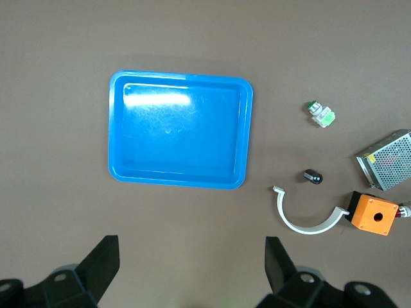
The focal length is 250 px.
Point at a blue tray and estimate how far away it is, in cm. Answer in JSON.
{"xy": [178, 77], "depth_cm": 56.5}
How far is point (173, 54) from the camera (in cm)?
58.6
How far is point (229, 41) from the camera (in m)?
0.579
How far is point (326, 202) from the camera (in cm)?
63.6
